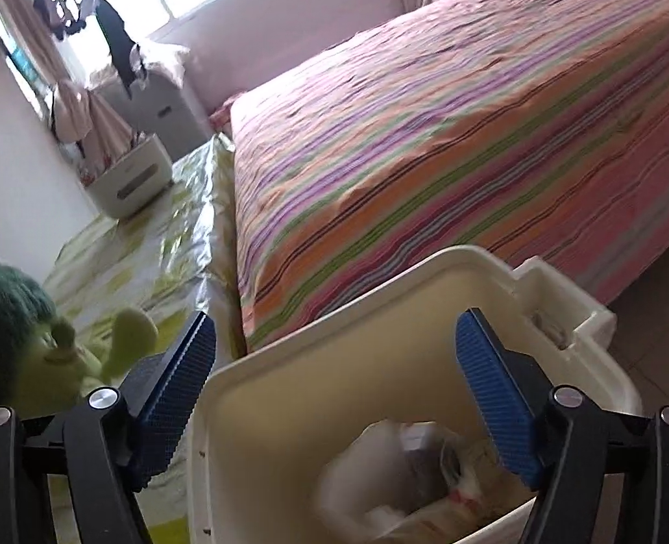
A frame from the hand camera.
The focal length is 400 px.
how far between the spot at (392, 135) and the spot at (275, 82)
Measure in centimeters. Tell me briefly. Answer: Between the spot at (392, 135) and the spot at (275, 82), the distance is 106.9 cm.
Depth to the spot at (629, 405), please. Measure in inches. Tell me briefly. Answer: The range from the camera to the spot at (629, 405) is 4.7 in.
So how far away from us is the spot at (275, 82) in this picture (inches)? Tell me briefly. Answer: In camera coordinates, the spot at (275, 82) has a depth of 51.6 in.
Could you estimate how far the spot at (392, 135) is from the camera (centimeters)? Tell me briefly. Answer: The spot at (392, 135) lies at roughly 42.2 cm from the camera.
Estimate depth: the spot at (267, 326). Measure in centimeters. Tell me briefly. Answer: From where the picture was taken, the spot at (267, 326) is about 35.4 cm away.
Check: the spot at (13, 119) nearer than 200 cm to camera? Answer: yes
